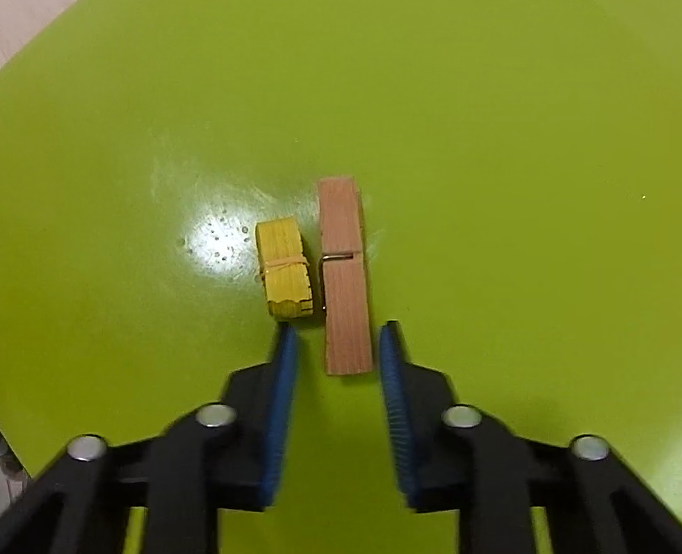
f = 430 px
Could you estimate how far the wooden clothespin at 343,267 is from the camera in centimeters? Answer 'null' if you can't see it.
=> Depth: 12.2 centimetres.
